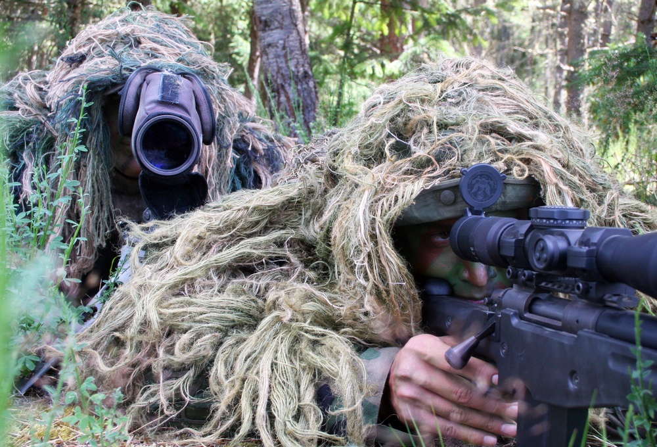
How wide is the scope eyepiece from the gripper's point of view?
About 0.051 m.
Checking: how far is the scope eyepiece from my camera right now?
About 0.926 m.
